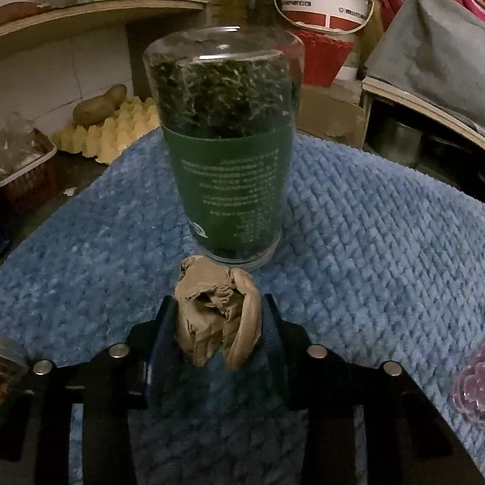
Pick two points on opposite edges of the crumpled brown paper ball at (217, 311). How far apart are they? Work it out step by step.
Physical size ≈ 4.6 cm
Endpoints: (212, 356), (223, 265)
Apparent size = √((223 - 212)² + (356 - 265)²) = 92 px
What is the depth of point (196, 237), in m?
0.15
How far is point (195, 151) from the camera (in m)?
0.09
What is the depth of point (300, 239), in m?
0.17
